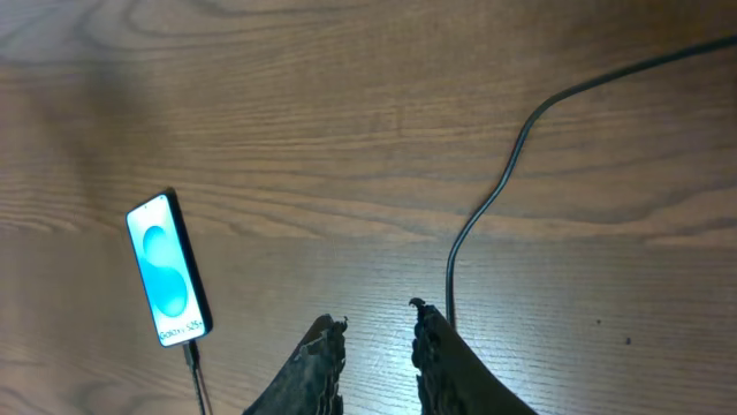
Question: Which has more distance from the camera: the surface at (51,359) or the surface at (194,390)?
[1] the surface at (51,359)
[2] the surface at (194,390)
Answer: 1

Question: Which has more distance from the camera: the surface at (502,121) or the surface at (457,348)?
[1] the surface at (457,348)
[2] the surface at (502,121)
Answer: 2

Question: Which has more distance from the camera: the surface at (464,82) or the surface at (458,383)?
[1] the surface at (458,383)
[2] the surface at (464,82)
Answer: 2

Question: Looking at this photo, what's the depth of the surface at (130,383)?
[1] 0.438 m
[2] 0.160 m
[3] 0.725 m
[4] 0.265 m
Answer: 1

